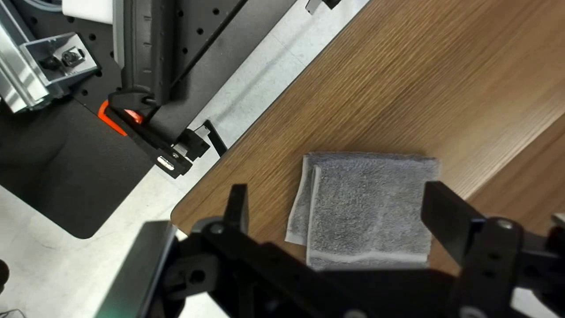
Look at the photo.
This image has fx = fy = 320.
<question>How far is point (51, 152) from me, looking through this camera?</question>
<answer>0.37 m</answer>
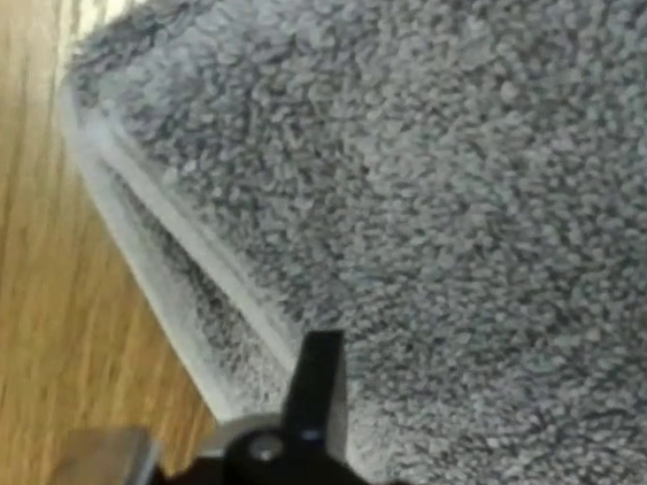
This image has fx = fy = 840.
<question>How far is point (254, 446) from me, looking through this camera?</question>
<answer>0.11 m</answer>
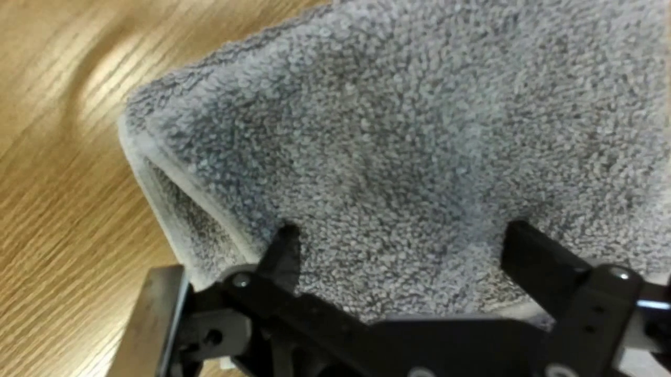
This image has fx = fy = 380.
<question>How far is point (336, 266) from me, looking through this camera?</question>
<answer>0.16 m</answer>
